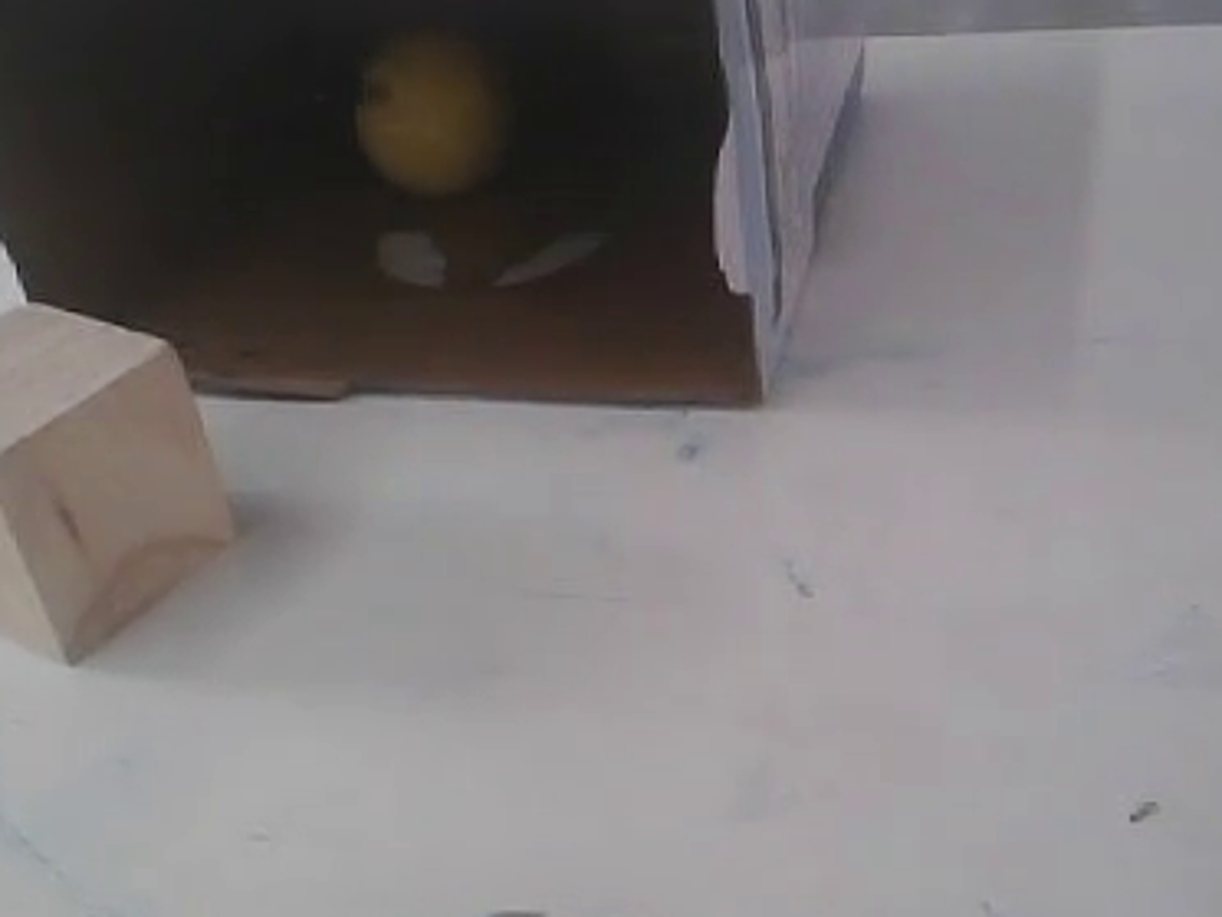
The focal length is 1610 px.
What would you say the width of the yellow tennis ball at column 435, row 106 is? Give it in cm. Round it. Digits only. 6
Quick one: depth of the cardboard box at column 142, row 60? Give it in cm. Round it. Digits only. 54
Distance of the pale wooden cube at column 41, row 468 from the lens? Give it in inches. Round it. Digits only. 15
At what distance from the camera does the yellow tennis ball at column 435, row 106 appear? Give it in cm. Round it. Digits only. 57
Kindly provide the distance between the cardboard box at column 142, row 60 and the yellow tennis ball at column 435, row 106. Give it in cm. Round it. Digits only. 10
